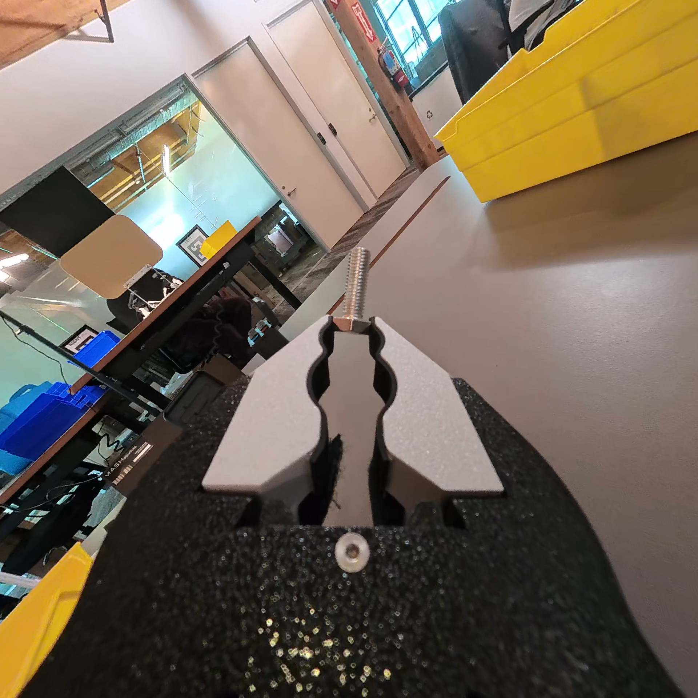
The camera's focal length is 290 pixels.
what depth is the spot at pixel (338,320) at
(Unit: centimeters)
12.6 cm
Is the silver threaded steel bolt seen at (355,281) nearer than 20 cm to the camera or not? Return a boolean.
true
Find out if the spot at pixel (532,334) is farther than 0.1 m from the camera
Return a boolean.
true
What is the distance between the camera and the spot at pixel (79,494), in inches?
71.3 in
